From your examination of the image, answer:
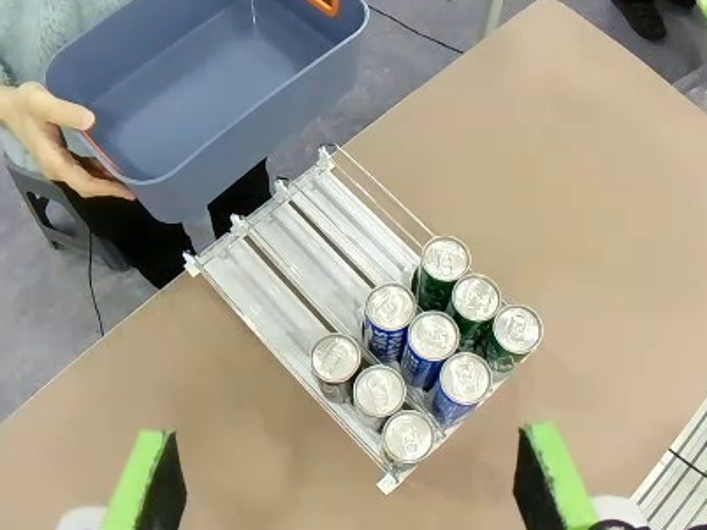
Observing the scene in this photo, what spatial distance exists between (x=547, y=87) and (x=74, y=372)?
789 millimetres

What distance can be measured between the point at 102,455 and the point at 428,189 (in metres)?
0.541

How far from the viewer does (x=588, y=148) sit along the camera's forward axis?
2.862ft

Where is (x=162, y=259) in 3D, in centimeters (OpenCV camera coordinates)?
(-35.0, -0.8, 112.5)

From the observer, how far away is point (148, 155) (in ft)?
1.961

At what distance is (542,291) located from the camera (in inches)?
31.07

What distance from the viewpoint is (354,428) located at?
709 mm

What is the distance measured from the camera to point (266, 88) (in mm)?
638

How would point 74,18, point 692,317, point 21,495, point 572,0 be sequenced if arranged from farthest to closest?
point 572,0 > point 692,317 > point 21,495 > point 74,18

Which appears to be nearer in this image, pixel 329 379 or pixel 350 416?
pixel 329 379

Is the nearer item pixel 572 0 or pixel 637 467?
pixel 637 467

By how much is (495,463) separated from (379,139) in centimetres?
45.9

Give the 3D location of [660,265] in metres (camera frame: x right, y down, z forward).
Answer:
(0.423, 0.003, 0.803)

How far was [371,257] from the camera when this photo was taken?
2.631 ft

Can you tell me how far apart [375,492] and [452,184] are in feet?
1.358

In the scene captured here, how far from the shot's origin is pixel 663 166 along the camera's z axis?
86.4 cm

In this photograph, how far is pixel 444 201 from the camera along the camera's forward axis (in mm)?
837

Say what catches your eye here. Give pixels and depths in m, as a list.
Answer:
- dispenser (296, 245): 0.808 m
- cans (430, 337): 0.621 m
